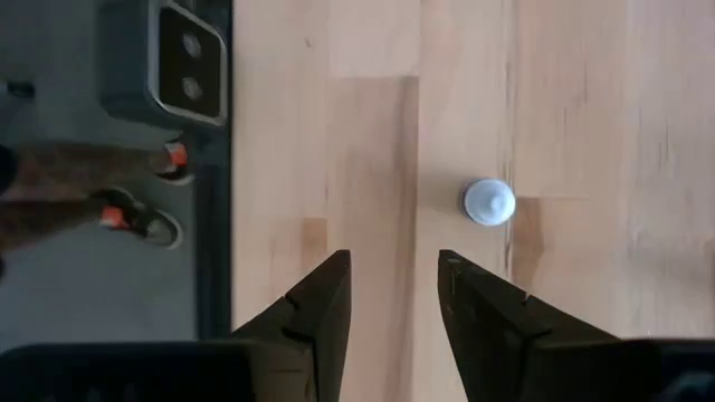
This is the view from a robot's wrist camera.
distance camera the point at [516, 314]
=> Looks like 6.6 centimetres.
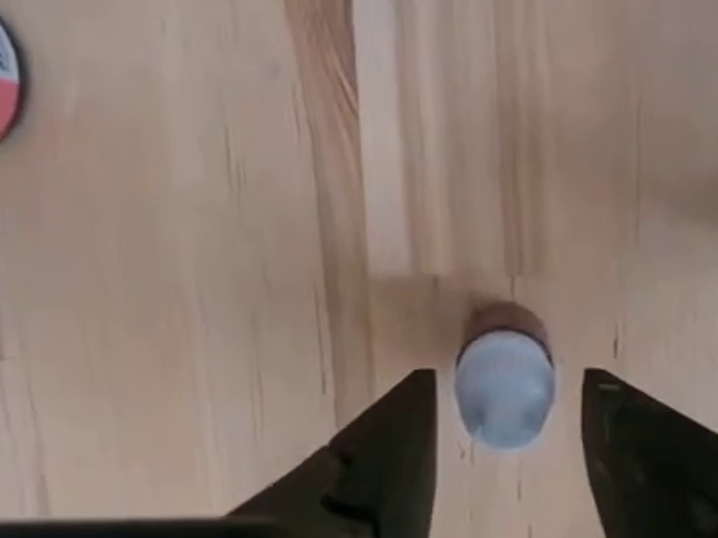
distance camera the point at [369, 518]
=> Looks like 5.8 centimetres.
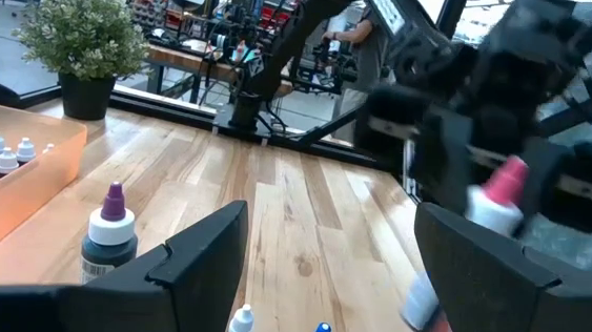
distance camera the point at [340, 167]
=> Looks like 74.2 centimetres.
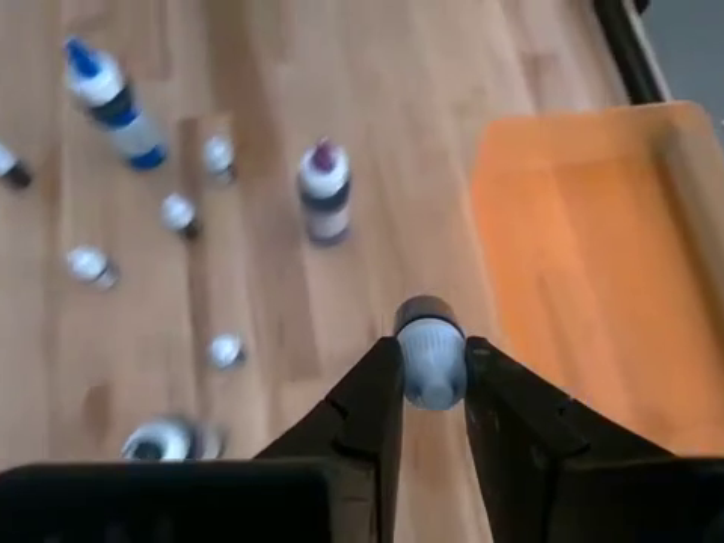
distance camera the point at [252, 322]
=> Looks like 36.1 centimetres.
